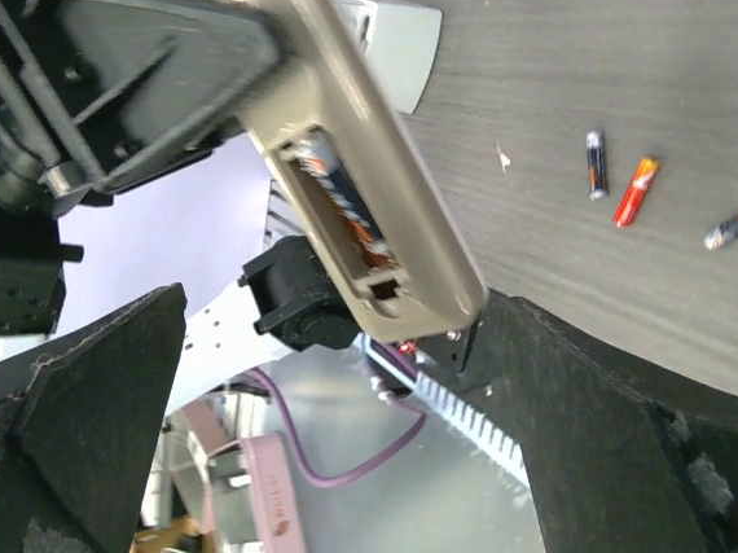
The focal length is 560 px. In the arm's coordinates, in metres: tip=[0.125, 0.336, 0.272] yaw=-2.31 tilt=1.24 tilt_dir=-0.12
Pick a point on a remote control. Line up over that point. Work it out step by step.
Remote control: at (386, 224)
Going straight down, the gripper lands at: (451, 300)
Error right in the image ≈ -0.009 m
Error up in the image ≈ 0.023 m
Image right, in the arm's axes = (cos(yaw), sin(yaw)) = (cos(-2.31), sin(-2.31)) = (-0.674, -0.739)
Image up, in the arm's axes = (-sin(yaw), cos(yaw)) = (0.739, -0.674)
Move = error right × image right + error up × image up = -0.009 × (-0.674, -0.739) + 0.023 × (0.739, -0.674) = (0.023, -0.009) m
Goal = tip + move = (0.125, 0.336) + (0.023, -0.009) = (0.148, 0.327) m
Length of the move = √(0.023² + (-0.009)²) = 0.025 m
Lined up to begin with (within 0.02 m)? 0.025 ≥ 0.02, so no
